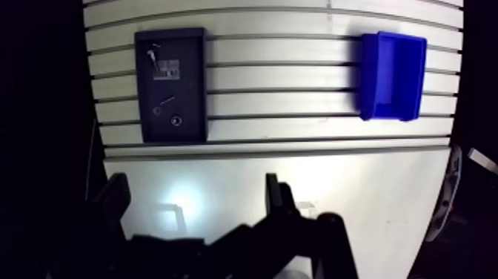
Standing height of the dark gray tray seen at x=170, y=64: 31 mm
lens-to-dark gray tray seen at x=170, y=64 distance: 488 mm
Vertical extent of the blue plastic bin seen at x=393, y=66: 73 mm
